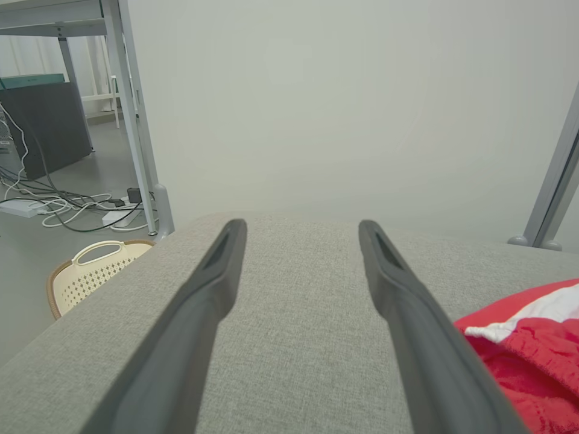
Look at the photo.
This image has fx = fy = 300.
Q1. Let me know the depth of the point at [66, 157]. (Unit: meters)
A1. about 1.859m

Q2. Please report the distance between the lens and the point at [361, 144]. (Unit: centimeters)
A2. about 67.7cm

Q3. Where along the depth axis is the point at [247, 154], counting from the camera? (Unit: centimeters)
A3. about 79.5cm

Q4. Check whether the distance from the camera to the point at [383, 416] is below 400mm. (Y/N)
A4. Y

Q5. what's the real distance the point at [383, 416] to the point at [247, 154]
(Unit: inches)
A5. about 27.4in

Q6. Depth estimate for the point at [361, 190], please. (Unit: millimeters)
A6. about 729mm

